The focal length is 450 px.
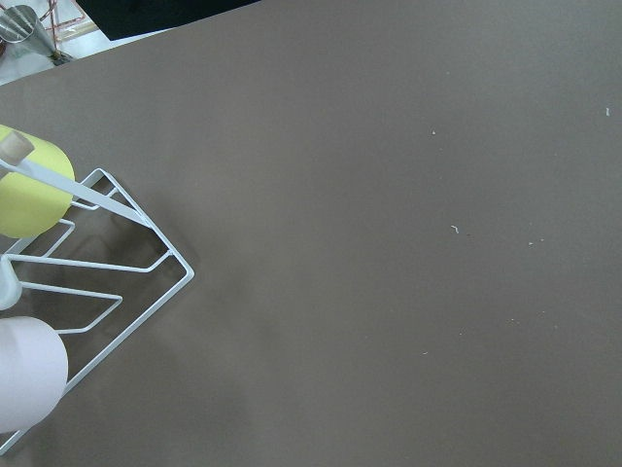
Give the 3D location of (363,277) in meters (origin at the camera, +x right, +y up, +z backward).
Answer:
(0.044, -0.035, -0.376)

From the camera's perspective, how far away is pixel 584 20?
0.398 meters

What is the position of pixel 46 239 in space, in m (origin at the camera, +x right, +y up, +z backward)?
(-0.241, -0.003, -0.410)

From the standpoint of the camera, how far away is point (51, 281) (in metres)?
0.402

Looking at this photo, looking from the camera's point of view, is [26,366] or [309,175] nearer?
[26,366]

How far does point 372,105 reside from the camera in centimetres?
40.4

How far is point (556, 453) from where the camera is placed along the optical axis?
337 mm

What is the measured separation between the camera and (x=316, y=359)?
36.8 cm

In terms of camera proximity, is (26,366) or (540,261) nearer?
(26,366)

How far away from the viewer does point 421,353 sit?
36.0cm

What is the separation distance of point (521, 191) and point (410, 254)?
0.348ft

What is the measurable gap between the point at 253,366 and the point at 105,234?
17.7cm

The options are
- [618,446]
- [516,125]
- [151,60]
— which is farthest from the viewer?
[151,60]

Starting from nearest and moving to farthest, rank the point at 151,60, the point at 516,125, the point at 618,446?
the point at 618,446 → the point at 516,125 → the point at 151,60

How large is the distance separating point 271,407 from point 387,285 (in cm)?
13.6

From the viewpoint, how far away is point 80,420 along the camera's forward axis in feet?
1.242

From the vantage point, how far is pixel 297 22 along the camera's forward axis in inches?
16.81

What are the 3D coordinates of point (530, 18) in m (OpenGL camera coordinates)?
(0.196, 0.195, -0.404)

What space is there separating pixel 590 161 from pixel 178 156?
356mm

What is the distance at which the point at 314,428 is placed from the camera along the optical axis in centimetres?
35.8

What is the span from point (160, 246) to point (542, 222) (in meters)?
0.323

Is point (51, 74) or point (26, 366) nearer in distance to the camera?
point (26, 366)
